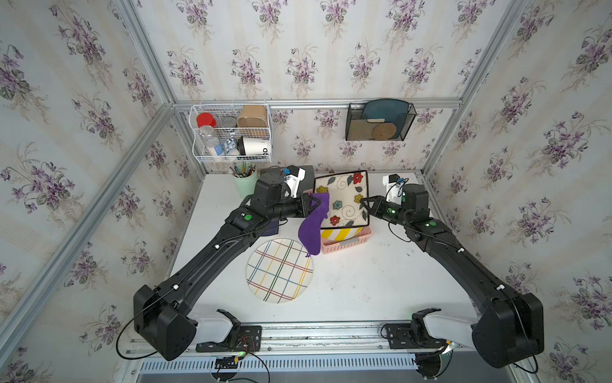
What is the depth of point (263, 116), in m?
0.90
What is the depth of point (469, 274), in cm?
46.8
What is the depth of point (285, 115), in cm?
104.1
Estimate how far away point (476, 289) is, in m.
0.45
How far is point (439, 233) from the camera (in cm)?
55.5
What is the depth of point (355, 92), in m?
0.97
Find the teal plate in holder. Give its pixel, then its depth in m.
(393, 111), 0.961 m
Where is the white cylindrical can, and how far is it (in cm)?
(252, 146), 95.2 cm
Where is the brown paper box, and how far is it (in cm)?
(252, 116), 89.0 cm
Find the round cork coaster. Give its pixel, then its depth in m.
(382, 131), 0.993 m
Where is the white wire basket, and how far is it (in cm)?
(222, 132), 95.0 cm
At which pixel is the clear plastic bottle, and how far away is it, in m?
(207, 132), 0.868 m
